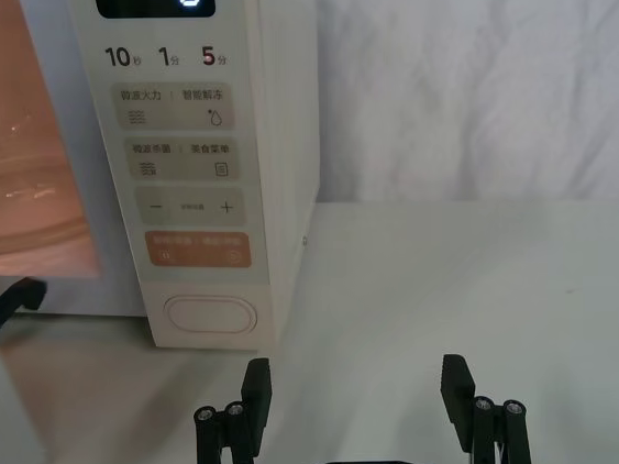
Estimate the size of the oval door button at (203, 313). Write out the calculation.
Actual size ≈ 5.6 cm
Endpoints: (165, 312), (256, 316)
Size in pixels = sqrt((256 - 165)^2 + (316 - 312)^2) = 91 px
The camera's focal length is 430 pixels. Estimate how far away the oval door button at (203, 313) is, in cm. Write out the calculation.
Distance from the camera = focal length * actual size / size in pixels = 430 * 5.6 / 91 = 26.5 cm
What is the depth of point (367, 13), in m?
0.493
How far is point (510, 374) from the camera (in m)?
0.276
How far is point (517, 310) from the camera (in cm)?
33.3
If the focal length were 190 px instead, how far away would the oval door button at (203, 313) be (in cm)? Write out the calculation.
Distance from the camera = focal length * actual size / size in pixels = 190 * 5.6 / 91 = 11.7 cm
